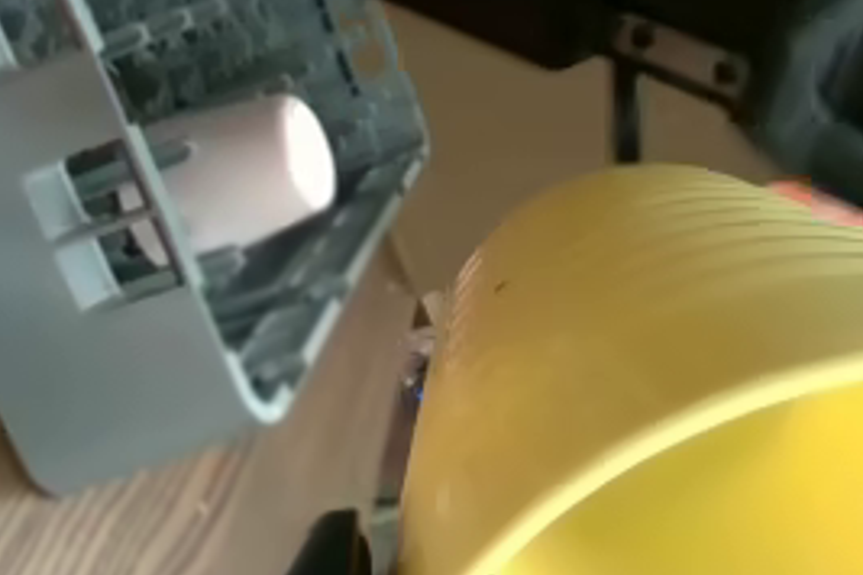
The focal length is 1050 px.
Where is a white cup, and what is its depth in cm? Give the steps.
Pixel: (250, 182)
Edges: (226, 106), (271, 234)
Size in pixels = sqrt((271 - 226)^2 + (234 - 106)^2) = 136 px
True size: about 6.2 cm
Depth = focal length * true size / size in pixels = 1050 * 6.2 / 136 = 47.9 cm
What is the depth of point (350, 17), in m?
0.785
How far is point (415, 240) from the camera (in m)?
1.028
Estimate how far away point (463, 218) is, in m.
1.009
